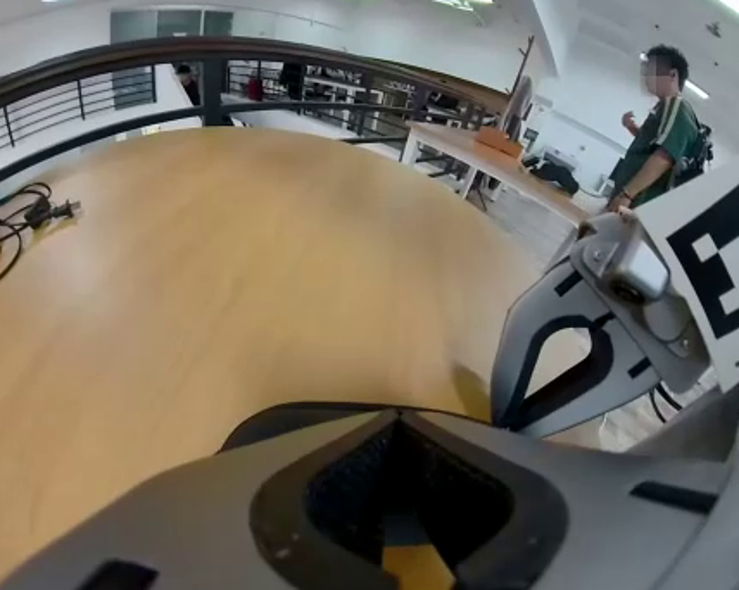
[request] Between the spot at pixel column 480, row 112 and the spot at pixel column 152, row 187, how far is it? Give it in cm.
[reply] I'd say 296.3 centimeters.
[request] Which is at less depth: the spot at pixel column 185, row 430 or the spot at pixel column 397, row 238?
[reply] The spot at pixel column 185, row 430 is closest.
[request] Distance of the spot at pixel column 202, row 259 from the lens? Give it in cm.
[reply] Somewhere near 24.1 centimeters.
[request] Which lies at the greater depth: the spot at pixel column 480, row 112 or the spot at pixel column 370, row 192?
[reply] It would be the spot at pixel column 480, row 112.
[request] Calculate the distance from the spot at pixel column 185, row 430 to the spot at pixel column 202, row 259. Give it in cm.
[reply] It's about 16.6 centimeters.
[request] the depth at the spot at pixel column 429, row 125? Give it in cm.
[reply] Roughly 116.7 centimeters from the viewpoint.
[request] Guess how far the spot at pixel column 152, row 187 is from the lens. Give it in cm.
[reply] Close to 31.5 centimeters.
